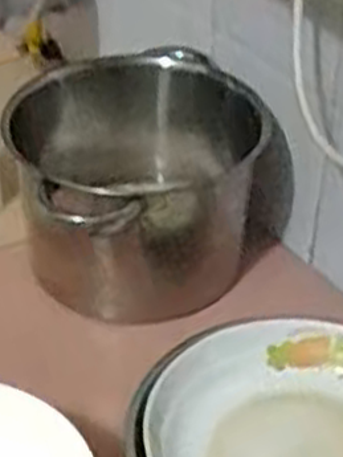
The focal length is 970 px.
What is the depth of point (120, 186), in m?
0.687
